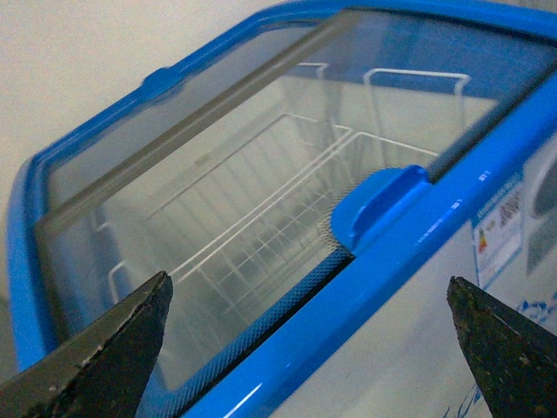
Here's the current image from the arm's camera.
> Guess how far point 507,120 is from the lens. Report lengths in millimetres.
258 mm
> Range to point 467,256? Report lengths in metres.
0.263 m
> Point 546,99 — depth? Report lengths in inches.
10.2 in
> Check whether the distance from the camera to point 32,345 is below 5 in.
no
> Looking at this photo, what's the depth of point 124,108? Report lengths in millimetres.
596 mm
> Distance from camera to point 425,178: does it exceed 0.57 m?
no
